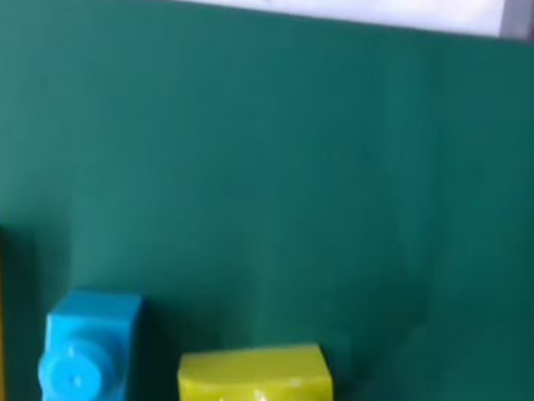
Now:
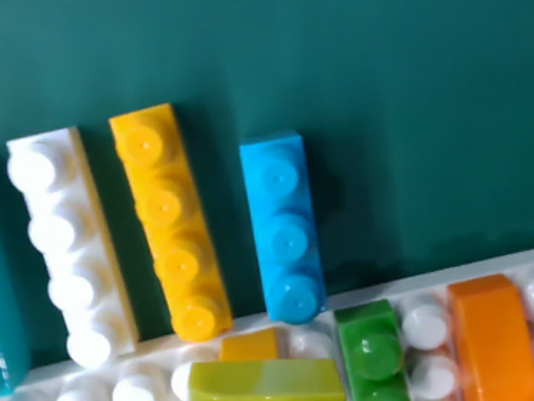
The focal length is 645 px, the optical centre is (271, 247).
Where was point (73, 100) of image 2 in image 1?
out of view
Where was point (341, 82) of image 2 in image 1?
[212, 253]
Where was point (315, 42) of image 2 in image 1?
[192, 200]
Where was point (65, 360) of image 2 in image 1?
out of view
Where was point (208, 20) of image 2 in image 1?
[65, 140]
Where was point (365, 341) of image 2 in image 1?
out of view
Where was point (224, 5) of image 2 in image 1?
[90, 127]
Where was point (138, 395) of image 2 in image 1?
out of view
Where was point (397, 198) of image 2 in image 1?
out of view
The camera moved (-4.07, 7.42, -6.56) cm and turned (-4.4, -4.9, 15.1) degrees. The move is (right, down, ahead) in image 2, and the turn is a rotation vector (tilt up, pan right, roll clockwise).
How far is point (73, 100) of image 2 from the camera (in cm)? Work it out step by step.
Match in image 1: out of view, so can't triangulate
Depth ~ 34.6 cm
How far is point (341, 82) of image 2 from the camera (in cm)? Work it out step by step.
Match in image 1: (212, 253)
Lens distortion: small
Corrected for the turn = (212, 253) rotated by (4.4, 4.9, -15.1) degrees = (264, 212)
Parallax in y = 212 - 82 = 130 px
Pixels from centre = 212 - 247 = -35 px
Depth = (focal length * move down - pixels from centre * move ahead) / parallax = (645 * 7.42 - (-35) * (-6.56)) / 130 = (4785.9 - 229.6) / 130 = 4556.3 / 130 = 35.0 cm
